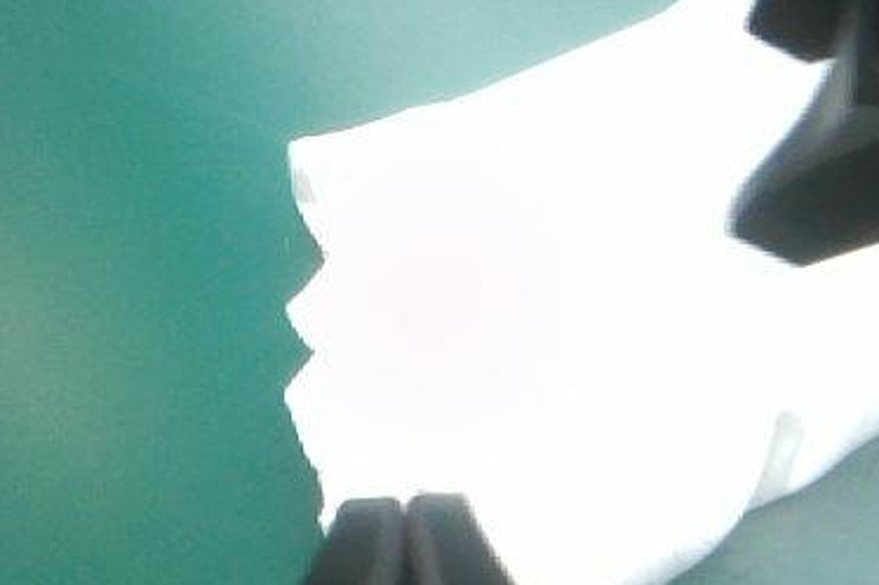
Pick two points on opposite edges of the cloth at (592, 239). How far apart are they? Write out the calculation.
Actual size ~ 17.8 cm
Edge pixels: (494, 84), (759, 501)
Apparent size = sqrt((759 - 494)**2 + (501 - 84)**2) = 494 px
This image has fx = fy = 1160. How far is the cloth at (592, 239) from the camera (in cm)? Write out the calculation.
Depth = focal length * actual size / apparent size = 1160 * 17.8 / 494 = 41.8 cm
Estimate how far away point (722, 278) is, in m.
0.40
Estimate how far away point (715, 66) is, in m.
0.42
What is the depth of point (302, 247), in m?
0.45
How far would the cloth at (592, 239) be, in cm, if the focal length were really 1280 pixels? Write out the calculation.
Depth = focal length * actual size / apparent size = 1280 * 17.8 / 494 = 46.1 cm
